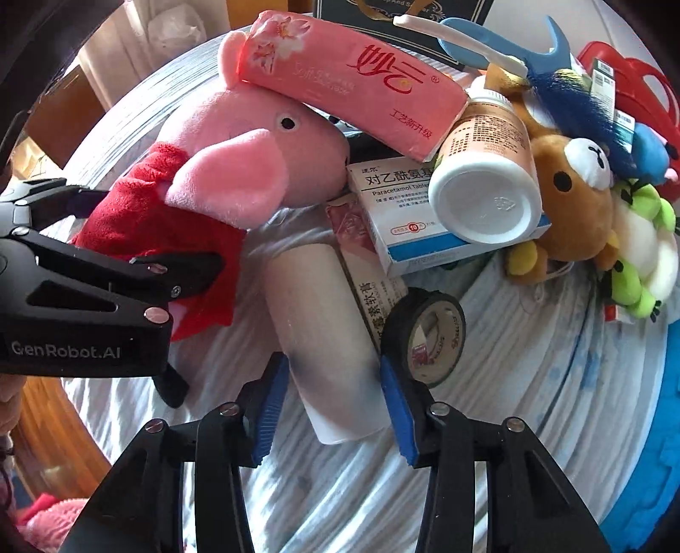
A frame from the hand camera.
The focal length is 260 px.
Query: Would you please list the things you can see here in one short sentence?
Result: I can see plush toys, a pink packet, a bottle, medicine boxes, a white roll, a roll of black tape and black grippers.
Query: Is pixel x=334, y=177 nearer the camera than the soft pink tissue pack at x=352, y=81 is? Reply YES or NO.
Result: NO
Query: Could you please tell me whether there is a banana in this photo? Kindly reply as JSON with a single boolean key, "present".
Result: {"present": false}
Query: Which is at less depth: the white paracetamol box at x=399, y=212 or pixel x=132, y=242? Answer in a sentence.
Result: Between the white paracetamol box at x=399, y=212 and pixel x=132, y=242, the one more in the foreground is pixel x=132, y=242.
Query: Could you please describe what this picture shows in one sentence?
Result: Black robotic grippers reach over a round surface with a pale streaked covering, where soft toys, medicine packaging and other household items are gathered, with one gripper around a white cylindrical roll.
